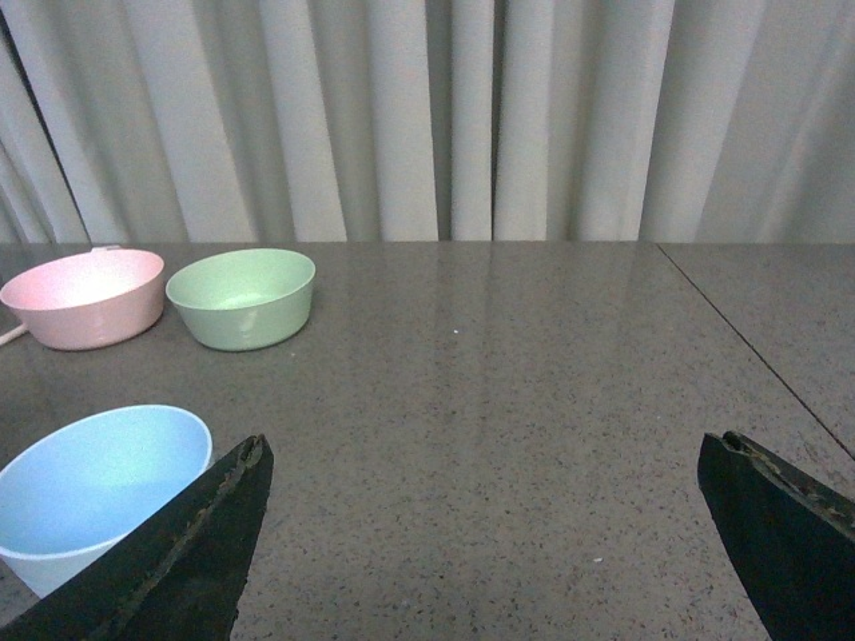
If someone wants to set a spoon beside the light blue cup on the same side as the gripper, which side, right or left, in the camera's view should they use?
right

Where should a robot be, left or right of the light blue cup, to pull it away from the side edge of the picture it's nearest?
right

